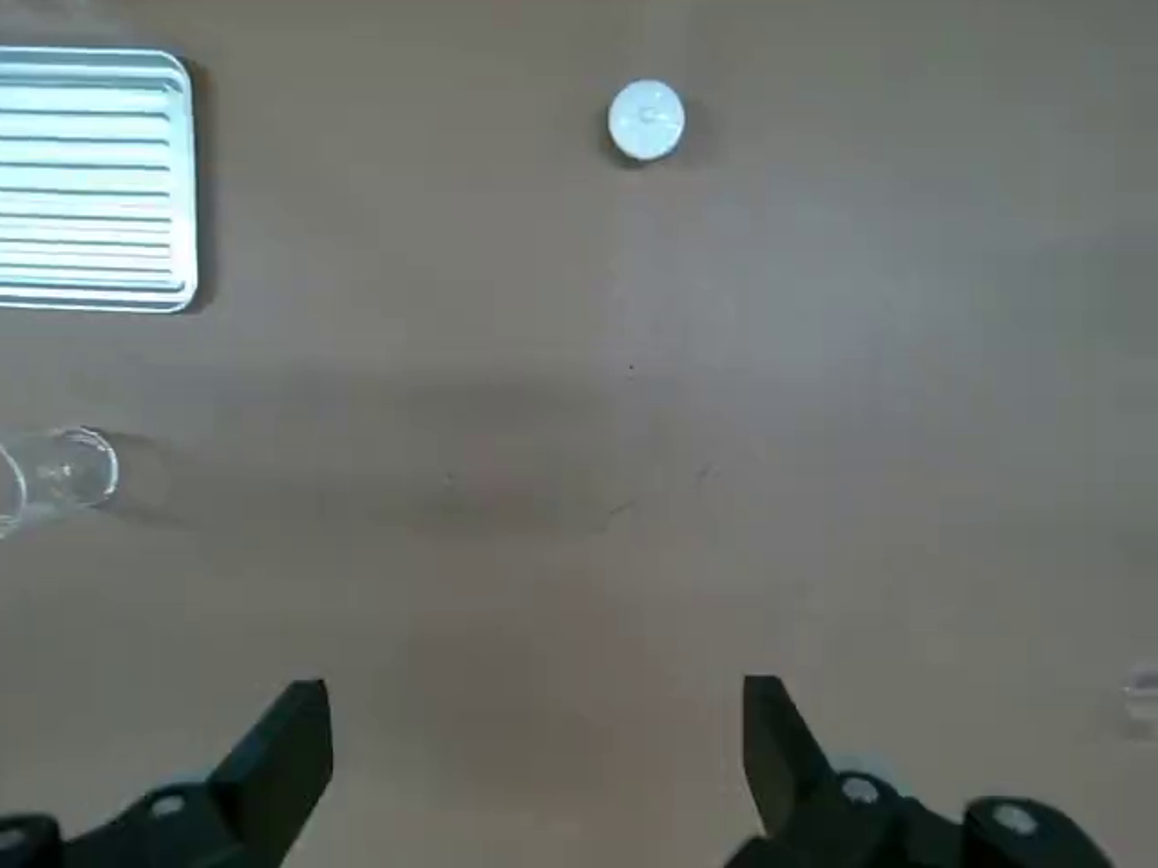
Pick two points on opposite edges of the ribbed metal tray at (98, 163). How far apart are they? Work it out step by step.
Physical size ≈ 20.0 cm
Edge pixels: (98, 49), (98, 308)
Size in the image = 308 − 49 = 259 px
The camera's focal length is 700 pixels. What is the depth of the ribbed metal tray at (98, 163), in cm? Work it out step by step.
Depth = focal length × physical size ÷ size in the image = 700 × 20.0 ÷ 259 = 54.1 cm
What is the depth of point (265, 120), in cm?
54.7
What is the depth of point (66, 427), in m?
0.593
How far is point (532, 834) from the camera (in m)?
0.602
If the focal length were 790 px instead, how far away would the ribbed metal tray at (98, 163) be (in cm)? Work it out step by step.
Depth = focal length × physical size ÷ size in the image = 790 × 20.0 ÷ 259 = 61.0 cm
